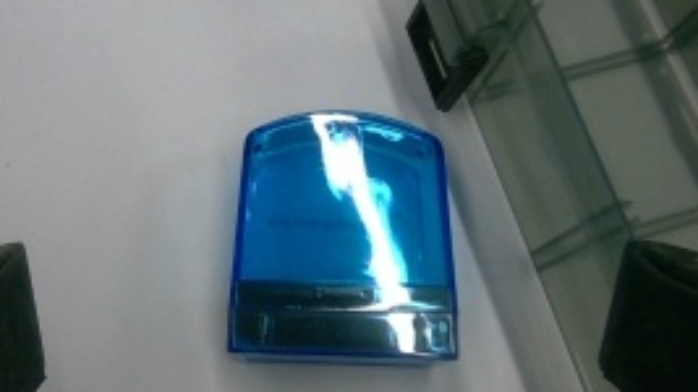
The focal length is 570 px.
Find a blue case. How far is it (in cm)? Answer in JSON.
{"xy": [341, 239], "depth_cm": 12.8}
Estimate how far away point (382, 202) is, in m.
0.130
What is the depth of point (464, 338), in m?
0.140
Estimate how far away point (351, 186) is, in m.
0.131
